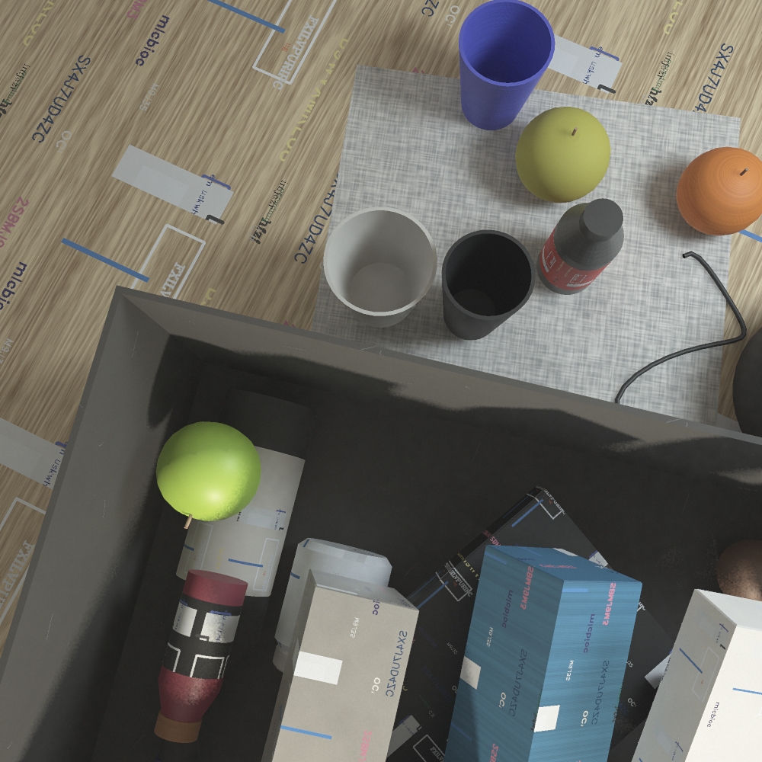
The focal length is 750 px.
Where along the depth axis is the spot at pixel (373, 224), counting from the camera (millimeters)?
615 millimetres.
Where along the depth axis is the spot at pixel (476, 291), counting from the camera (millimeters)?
676 millimetres.
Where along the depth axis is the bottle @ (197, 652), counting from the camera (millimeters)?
512 millimetres.
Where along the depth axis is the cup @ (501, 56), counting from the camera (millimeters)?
684 millimetres.
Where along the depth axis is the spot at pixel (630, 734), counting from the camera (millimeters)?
615 millimetres.
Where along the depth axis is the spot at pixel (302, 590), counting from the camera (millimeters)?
568 millimetres.
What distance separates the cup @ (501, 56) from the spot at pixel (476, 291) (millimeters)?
215 millimetres.
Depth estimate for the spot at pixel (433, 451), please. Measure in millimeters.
654 millimetres.
